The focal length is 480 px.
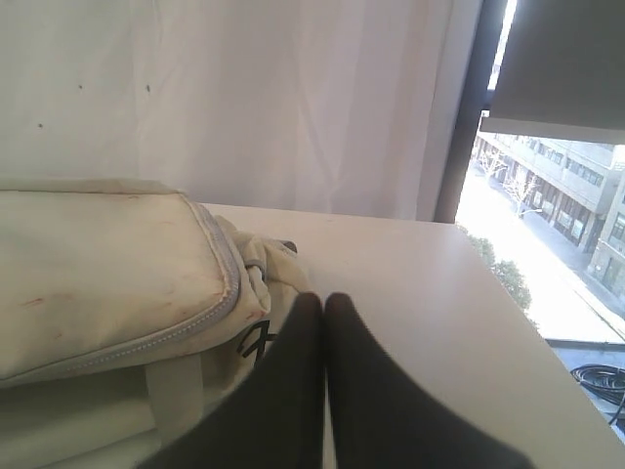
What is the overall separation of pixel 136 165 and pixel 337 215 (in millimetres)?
335

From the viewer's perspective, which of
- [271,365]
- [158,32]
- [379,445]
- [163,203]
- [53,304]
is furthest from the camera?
[158,32]

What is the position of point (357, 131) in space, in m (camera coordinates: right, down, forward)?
(0.078, -0.135, 0.813)

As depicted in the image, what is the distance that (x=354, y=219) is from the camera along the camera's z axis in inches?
31.16

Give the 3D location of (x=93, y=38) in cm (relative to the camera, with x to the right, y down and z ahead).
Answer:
(-30.8, -24.3, 68.7)

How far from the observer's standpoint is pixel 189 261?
386 millimetres

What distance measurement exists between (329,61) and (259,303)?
0.496 m

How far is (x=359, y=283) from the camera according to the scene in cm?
59.1

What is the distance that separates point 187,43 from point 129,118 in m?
0.147

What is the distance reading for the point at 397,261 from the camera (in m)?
0.663

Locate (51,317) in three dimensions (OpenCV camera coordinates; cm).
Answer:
(-17.0, 6.9, 31.7)

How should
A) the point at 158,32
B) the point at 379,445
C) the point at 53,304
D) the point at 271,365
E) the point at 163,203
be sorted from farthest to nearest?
the point at 158,32
the point at 163,203
the point at 53,304
the point at 271,365
the point at 379,445

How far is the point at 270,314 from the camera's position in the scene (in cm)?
41.1

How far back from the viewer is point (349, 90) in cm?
78.1

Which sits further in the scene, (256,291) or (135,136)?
(135,136)

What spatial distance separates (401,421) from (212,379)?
0.342 m

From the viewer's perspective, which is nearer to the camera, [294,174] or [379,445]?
[379,445]

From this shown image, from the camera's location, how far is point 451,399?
1.367ft

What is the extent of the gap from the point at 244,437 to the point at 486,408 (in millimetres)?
404

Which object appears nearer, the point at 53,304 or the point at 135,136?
the point at 53,304

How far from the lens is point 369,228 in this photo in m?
0.764

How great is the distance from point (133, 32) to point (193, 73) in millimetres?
97

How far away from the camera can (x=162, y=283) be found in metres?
0.356
